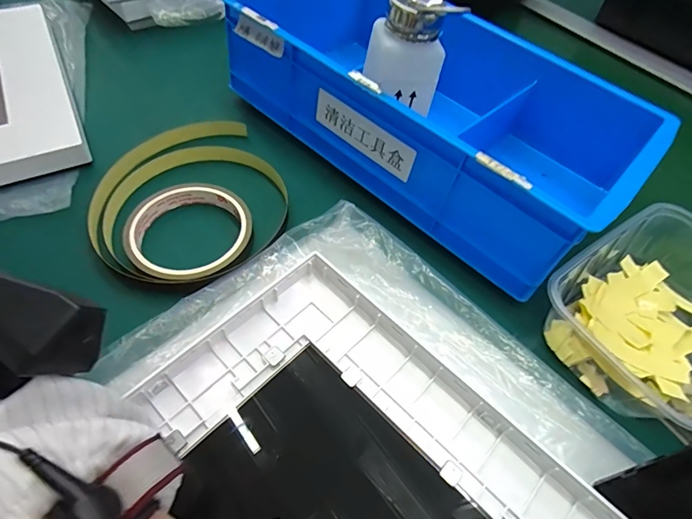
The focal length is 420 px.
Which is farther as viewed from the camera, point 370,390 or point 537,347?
point 537,347

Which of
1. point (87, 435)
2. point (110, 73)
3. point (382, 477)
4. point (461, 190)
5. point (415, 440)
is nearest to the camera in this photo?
point (87, 435)

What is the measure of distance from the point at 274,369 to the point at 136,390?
7.5cm

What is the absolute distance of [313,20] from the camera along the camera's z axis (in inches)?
18.09

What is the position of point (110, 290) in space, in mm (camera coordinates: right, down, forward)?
(-176, 23, 314)

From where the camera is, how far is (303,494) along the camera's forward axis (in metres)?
0.929

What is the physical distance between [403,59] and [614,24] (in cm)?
49.4

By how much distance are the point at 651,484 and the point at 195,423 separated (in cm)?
23.3

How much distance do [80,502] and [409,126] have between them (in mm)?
266

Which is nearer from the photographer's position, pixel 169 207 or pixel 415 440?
pixel 415 440

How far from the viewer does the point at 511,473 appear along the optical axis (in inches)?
9.19

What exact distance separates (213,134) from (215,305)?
0.602 feet

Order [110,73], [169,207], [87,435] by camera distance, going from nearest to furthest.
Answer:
[87,435] → [169,207] → [110,73]

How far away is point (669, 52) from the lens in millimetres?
588

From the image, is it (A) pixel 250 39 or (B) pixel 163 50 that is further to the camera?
(B) pixel 163 50

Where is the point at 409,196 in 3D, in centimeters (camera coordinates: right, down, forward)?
(5.0, -4.9, 32.7)

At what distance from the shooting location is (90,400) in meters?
0.174

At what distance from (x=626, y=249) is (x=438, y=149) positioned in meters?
0.178

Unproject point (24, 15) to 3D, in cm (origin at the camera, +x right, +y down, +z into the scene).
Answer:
(-34.2, -25.9, 44.7)

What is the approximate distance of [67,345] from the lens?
0.534 ft

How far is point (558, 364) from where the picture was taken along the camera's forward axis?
28.7cm

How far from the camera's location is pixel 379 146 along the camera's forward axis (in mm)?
326

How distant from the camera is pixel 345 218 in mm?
311
